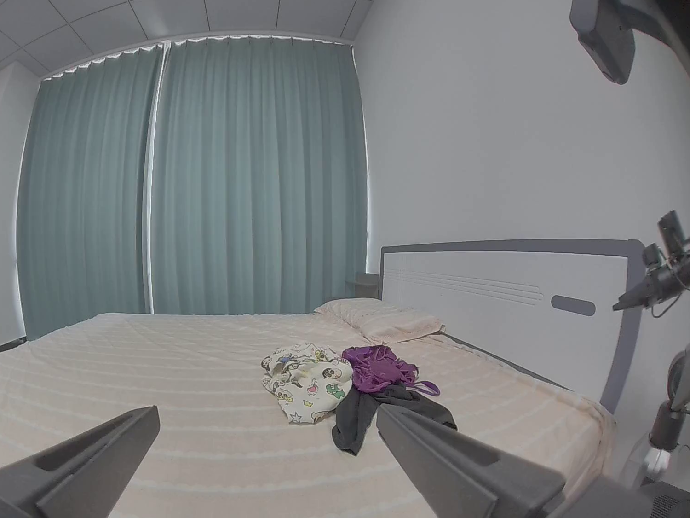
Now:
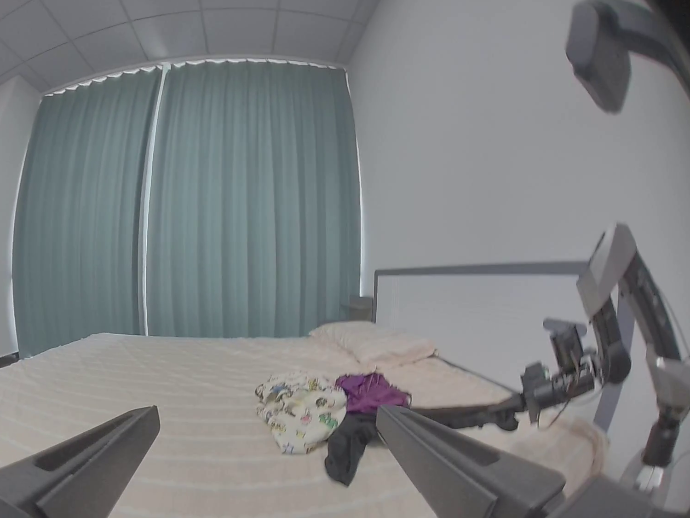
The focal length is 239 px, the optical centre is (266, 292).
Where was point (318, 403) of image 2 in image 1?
[325, 373]
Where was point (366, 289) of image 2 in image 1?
[372, 266]
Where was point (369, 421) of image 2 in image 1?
[376, 392]
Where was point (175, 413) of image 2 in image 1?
[182, 386]
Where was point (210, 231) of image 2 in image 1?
[215, 210]
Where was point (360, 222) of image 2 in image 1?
[367, 200]
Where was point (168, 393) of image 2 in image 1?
[175, 367]
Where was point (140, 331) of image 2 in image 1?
[146, 310]
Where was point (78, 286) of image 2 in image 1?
[83, 268]
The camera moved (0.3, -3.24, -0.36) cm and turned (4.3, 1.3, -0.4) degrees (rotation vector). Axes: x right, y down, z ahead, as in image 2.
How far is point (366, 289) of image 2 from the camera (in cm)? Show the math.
Match in image 1: (372, 266)
Lens distortion: small
Without the rotation = (372, 266) rotated by (-4.3, -1.3, 0.4) degrees = (365, 285)
Parallax in y = 285 - 289 = -4 px, too small to triangulate
Depth by eye ≈ 181.4 cm
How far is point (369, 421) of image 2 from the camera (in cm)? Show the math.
Match in image 1: (376, 392)
Lens distortion: too large to triangulate
Depth by eye ≈ 52.5 cm
